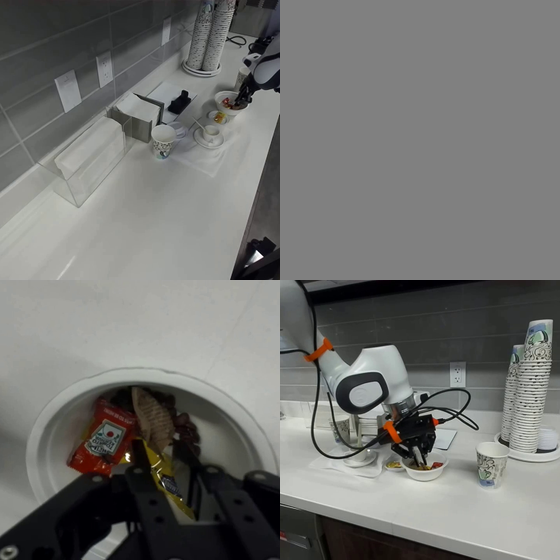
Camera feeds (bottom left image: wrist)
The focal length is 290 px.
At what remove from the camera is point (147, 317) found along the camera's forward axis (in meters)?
0.178

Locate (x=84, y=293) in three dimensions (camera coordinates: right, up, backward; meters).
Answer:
(-0.035, 0.079, -0.176)

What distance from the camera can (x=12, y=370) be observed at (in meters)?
0.208

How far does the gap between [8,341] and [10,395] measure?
44mm

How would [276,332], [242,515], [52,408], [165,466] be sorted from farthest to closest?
[165,466], [276,332], [52,408], [242,515]

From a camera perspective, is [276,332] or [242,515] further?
[276,332]

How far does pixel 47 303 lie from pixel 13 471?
0.511 feet

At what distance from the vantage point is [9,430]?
9.20 inches

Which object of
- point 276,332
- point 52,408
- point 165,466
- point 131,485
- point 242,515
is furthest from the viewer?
point 165,466

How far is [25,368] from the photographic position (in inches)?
8.09

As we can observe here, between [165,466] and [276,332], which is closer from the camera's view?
[276,332]

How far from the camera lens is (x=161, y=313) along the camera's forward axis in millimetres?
175

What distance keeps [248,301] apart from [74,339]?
10.7cm

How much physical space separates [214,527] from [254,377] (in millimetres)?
116

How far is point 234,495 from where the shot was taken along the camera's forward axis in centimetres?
10.6

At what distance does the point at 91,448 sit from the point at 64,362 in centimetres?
6.4

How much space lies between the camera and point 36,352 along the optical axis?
0.198 meters

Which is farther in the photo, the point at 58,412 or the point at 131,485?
the point at 58,412

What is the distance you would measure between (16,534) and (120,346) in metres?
0.135

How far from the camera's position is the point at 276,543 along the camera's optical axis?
0.263 feet

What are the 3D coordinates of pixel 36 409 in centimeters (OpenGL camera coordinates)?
(-8.3, 0.8, -22.0)

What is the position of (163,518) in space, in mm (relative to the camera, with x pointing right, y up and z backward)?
(7, -31, -91)

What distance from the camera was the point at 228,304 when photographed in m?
0.169
